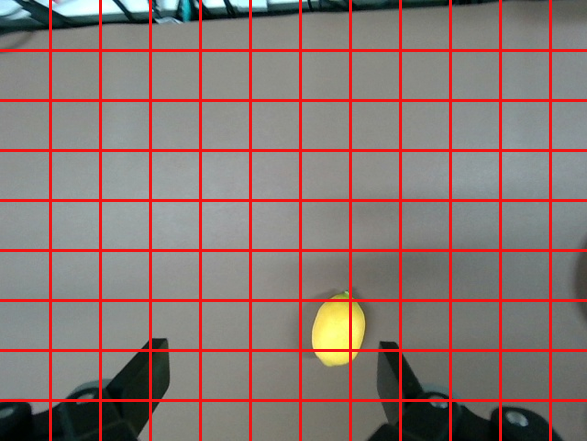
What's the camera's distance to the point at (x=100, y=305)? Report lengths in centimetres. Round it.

Maybe 47 centimetres.

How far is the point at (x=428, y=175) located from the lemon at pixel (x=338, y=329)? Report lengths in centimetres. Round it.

Estimated: 23 centimetres.

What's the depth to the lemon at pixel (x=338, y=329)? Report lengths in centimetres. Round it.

Somewhere near 42 centimetres.

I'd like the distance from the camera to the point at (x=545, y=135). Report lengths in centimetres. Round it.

It's about 47 centimetres away.

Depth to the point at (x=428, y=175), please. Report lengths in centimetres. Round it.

About 47 centimetres from the camera.

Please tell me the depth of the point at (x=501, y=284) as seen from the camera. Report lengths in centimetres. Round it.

It's 48 centimetres away.

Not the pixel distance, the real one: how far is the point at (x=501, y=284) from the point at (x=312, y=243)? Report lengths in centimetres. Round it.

They're about 26 centimetres apart.

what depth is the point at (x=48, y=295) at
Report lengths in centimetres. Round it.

About 47 centimetres from the camera.

